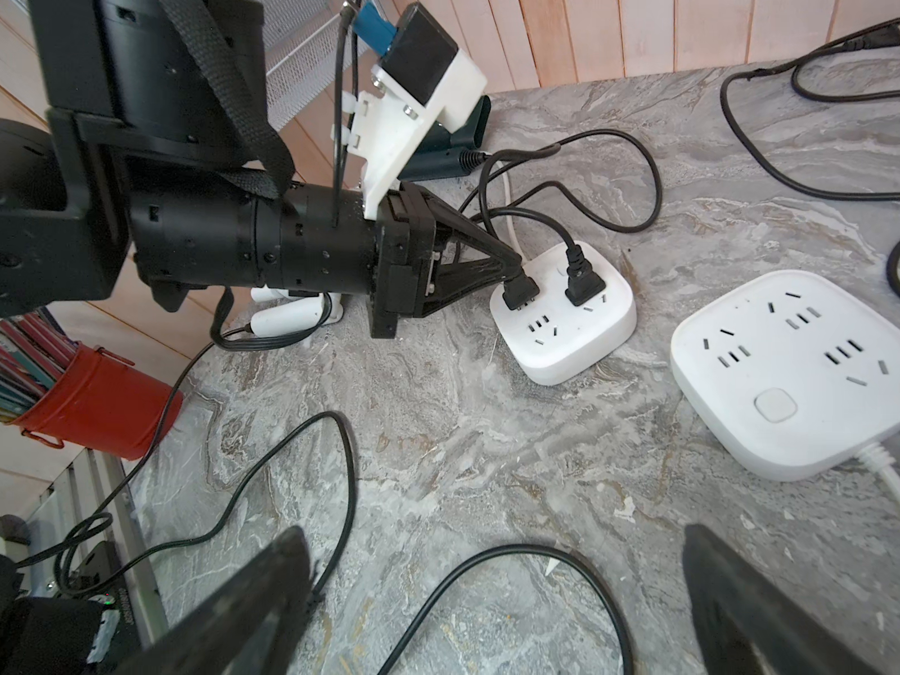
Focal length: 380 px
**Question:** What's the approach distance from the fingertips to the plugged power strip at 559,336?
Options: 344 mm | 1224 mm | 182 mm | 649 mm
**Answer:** 182 mm

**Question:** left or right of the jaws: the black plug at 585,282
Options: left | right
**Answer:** right

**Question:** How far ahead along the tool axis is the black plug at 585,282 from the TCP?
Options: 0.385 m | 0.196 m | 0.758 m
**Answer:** 0.196 m

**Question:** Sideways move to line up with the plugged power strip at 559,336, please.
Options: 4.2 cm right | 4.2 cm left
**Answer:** 4.2 cm right

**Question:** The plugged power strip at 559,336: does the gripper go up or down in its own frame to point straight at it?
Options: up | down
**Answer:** down

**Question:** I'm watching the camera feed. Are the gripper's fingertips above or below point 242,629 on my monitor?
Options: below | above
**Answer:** above

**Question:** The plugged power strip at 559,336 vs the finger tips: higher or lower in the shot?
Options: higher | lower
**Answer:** higher

